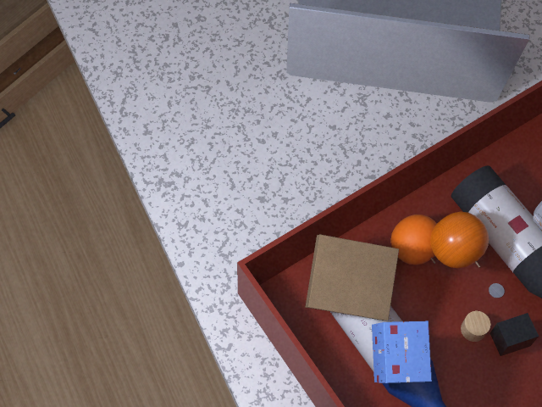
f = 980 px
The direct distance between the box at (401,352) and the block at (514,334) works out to 0.22 meters.
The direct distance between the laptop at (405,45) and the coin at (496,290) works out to 0.40 meters.
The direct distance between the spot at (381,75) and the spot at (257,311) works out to 0.45 meters.
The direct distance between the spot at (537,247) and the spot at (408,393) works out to 0.29 meters.
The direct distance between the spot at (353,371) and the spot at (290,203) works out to 0.29 meters.
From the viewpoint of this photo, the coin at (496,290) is 1.47 meters away.
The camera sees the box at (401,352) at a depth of 1.27 meters.
